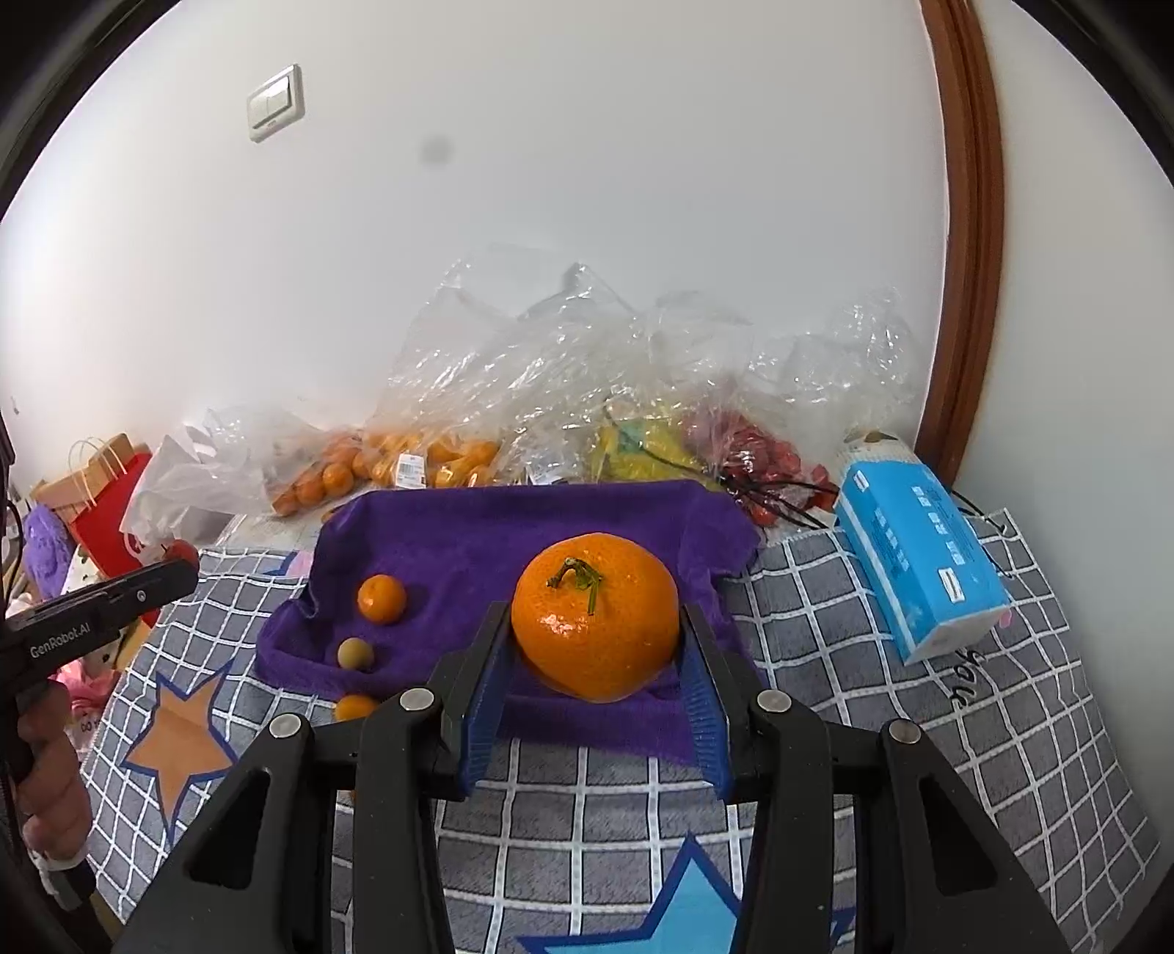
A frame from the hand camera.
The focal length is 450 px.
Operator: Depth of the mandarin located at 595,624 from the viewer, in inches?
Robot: 3.8 in
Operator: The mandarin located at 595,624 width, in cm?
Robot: 4.1 cm
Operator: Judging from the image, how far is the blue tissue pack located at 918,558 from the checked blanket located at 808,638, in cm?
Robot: 9.6 cm
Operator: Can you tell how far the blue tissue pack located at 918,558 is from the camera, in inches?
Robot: 9.7 in
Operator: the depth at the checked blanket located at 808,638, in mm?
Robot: 283 mm
